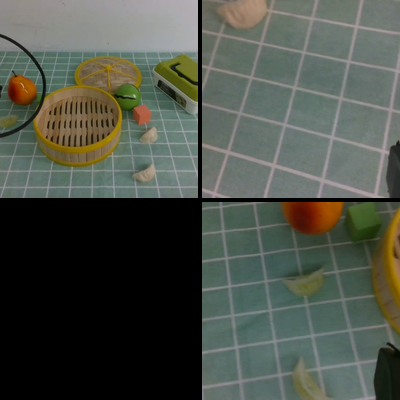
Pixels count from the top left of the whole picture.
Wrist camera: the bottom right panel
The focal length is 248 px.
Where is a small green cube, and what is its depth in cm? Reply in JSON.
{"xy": [363, 219], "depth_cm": 32.4}
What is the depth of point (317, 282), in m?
0.322
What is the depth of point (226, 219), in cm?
35.9
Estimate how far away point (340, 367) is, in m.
0.301
